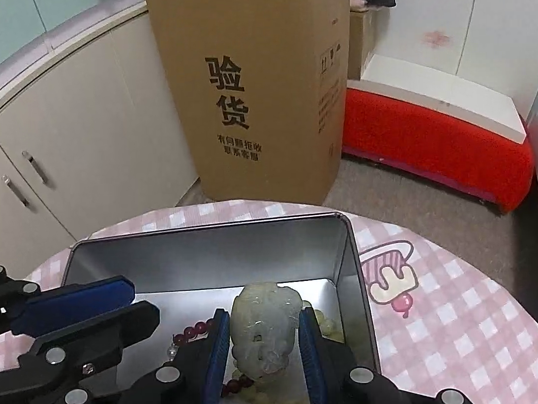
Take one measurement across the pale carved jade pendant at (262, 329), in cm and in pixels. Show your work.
Real span ≈ 4.3 cm
Endpoints: (250, 381), (273, 283)
Apparent span = √((273 - 250)² + (381 - 283)²) = 101 px
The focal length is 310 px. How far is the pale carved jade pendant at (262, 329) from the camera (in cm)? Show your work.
Distance = focal length × real span / apparent span = 310 × 4.3 / 101 = 13.2 cm
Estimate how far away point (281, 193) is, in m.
0.976
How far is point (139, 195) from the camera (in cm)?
89.8
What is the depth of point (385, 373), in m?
0.155
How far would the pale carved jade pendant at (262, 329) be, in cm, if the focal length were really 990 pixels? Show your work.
Distance = focal length × real span / apparent span = 990 × 4.3 / 101 = 42.1 cm
